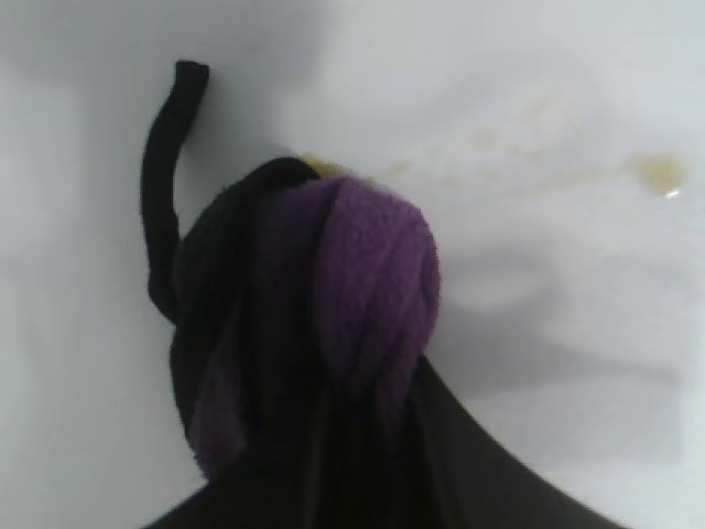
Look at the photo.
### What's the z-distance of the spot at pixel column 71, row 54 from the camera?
I'd say 14.0 centimetres.

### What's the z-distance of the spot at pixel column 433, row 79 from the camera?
I'd say 12.5 centimetres.

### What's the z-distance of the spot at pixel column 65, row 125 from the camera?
I'd say 14.2 centimetres.

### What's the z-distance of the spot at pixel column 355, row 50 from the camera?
I'd say 12.7 centimetres.

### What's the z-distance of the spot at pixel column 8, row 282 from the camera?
I'd say 15.0 centimetres.

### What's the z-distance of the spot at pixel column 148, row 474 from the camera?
I'd say 14.9 centimetres.

